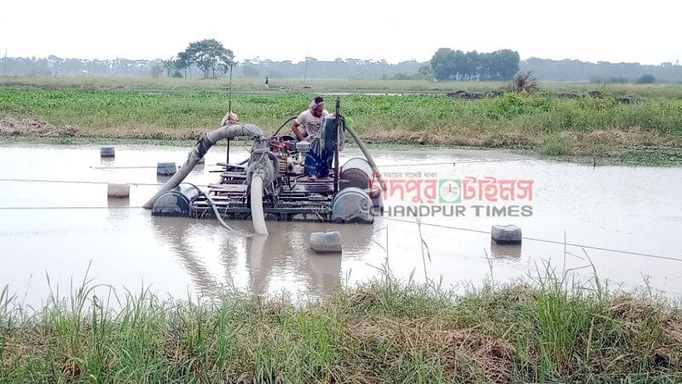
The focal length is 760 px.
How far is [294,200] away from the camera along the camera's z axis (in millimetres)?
9164

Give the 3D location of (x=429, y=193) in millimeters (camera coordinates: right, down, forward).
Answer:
(1260, 18, 10906)

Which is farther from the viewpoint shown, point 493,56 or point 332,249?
point 493,56

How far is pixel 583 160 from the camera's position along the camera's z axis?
1464 cm

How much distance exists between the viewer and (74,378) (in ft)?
13.4

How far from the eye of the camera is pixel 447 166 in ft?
44.4

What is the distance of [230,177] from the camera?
995 centimetres

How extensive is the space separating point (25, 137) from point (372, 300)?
45.1 feet

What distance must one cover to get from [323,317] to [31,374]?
163 cm

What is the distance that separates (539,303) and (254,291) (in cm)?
248

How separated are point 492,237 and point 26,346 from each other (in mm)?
5042

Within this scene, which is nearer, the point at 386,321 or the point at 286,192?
the point at 386,321

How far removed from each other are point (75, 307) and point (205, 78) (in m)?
62.6

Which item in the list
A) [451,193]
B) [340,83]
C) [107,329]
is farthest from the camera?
[340,83]

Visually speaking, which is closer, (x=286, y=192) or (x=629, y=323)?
(x=629, y=323)

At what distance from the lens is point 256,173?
8.33m

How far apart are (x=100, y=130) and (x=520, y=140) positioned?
9590 mm

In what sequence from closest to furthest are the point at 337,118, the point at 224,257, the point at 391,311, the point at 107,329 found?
the point at 107,329, the point at 391,311, the point at 224,257, the point at 337,118

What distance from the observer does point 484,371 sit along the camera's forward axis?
4359 millimetres

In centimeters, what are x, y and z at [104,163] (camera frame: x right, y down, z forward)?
(-415, -50, 1339)

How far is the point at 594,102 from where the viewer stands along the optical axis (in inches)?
817

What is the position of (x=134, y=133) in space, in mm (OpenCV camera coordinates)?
(-4679, -1322, 17281)

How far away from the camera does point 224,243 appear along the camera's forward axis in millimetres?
7891
